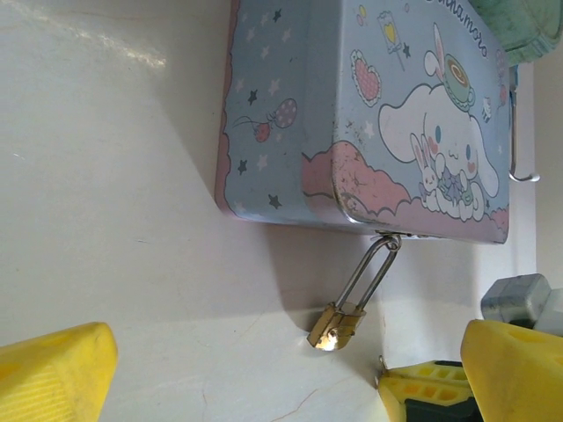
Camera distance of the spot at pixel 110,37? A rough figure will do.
Looks like 0.13 meters.
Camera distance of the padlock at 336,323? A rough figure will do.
Looks like 0.19 meters.
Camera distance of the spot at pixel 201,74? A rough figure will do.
Looks like 0.16 meters.
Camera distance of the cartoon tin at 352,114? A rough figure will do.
Looks like 0.11 meters.
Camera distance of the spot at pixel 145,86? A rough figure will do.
Looks like 0.14 meters.
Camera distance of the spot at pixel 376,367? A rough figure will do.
Looks like 0.25 meters.
